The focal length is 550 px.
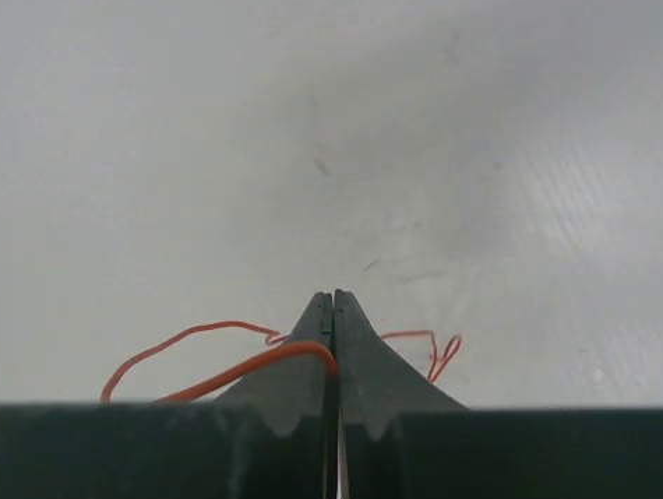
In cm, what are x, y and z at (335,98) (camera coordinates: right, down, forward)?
(0.3, -9.3, 33.3)

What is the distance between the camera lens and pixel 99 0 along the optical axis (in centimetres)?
36.8

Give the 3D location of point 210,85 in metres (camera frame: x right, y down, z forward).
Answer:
(-0.079, -0.107, 0.354)

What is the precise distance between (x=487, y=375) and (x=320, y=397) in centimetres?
27.3

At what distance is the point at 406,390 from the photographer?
3.21 inches

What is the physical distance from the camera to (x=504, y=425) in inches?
1.29

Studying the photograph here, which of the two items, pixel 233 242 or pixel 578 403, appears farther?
pixel 233 242

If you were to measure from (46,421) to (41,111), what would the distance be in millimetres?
423

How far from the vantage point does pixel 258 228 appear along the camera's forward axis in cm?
35.9

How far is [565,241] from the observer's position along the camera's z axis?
307 mm

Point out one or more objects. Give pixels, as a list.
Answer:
- orange cable (226, 376)

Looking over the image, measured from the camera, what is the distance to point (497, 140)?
1.016 feet

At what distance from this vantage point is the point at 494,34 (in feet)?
0.990

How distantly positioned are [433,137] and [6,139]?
0.316m

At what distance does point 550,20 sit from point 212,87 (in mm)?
208

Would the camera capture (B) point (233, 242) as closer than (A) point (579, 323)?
No

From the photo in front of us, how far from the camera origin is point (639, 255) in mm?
297

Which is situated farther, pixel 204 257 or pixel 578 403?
pixel 204 257
